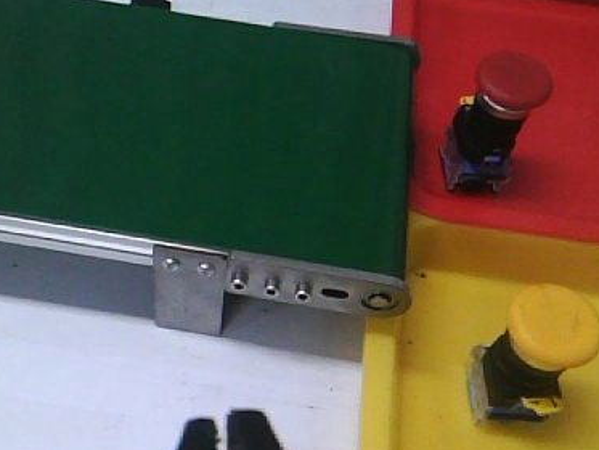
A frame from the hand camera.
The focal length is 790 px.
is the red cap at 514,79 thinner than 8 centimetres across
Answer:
Yep
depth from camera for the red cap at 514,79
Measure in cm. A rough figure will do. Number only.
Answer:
40
